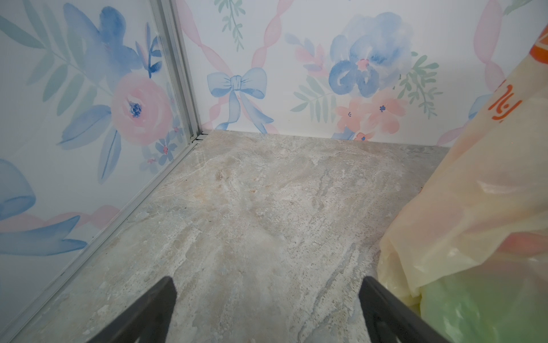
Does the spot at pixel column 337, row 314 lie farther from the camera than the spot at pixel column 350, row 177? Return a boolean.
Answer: false
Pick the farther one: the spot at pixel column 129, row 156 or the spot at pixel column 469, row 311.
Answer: the spot at pixel column 129, row 156
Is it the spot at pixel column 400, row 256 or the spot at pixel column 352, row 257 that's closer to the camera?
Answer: the spot at pixel column 400, row 256
